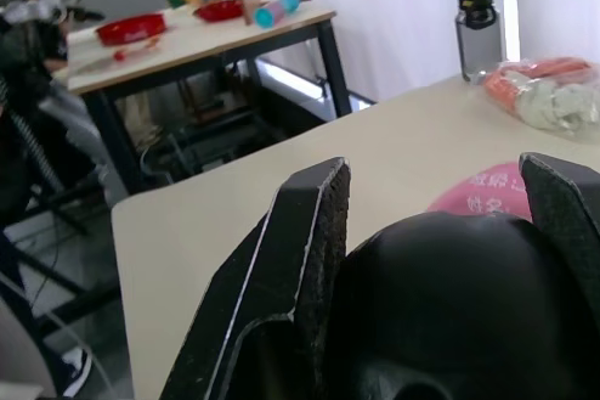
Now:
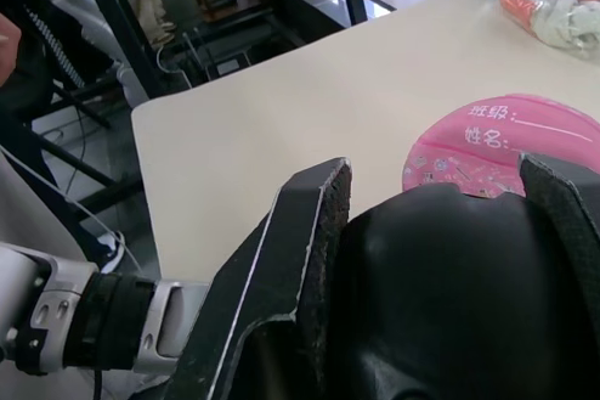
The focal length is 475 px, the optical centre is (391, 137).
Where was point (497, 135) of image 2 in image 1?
[499, 204]
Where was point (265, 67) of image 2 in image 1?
[253, 159]
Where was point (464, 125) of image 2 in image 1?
[466, 195]
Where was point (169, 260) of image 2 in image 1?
[145, 366]
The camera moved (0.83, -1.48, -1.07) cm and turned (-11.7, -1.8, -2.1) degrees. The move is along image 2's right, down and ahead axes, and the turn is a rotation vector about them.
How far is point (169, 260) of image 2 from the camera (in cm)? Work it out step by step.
Match in image 1: (145, 366)
Lens distortion: too large to triangulate
Estimated depth ≈ 49.0 cm
